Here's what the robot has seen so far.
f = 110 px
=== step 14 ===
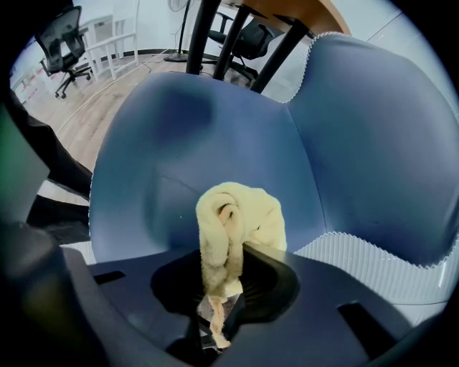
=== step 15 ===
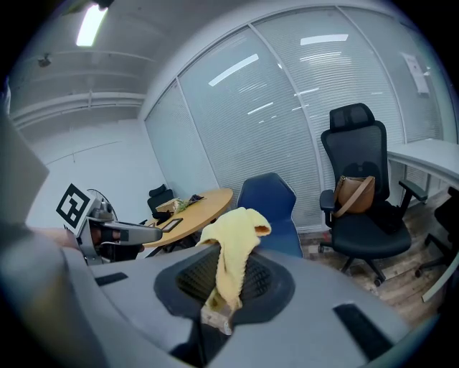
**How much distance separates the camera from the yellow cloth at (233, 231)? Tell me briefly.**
About 9.5 centimetres.

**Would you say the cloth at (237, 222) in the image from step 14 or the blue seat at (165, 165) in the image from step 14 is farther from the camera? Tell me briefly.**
The blue seat lies farther out.

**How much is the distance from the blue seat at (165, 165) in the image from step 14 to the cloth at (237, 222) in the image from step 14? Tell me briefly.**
11.1 centimetres or so.

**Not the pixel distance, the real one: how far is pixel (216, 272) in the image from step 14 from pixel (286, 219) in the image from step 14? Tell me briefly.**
Approximately 12.7 centimetres.

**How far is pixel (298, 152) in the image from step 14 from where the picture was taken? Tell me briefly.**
Maybe 20.6 centimetres.

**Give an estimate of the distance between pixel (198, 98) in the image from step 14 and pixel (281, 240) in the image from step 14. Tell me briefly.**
26.3 centimetres

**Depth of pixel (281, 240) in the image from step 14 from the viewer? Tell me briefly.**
Depth: 10.6 centimetres.

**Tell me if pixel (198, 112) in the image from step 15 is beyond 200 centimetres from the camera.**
No

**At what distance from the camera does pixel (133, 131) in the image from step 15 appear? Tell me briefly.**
Close to 153.8 centimetres.

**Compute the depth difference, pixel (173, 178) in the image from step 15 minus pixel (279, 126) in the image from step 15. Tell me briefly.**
The gap is 96.0 centimetres.

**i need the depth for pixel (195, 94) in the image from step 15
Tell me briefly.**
Pixel (195, 94) in the image from step 15 sits about 101.1 centimetres away.

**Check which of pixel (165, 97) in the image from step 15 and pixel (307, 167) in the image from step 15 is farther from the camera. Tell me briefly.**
The farther one is pixel (165, 97) in the image from step 15.

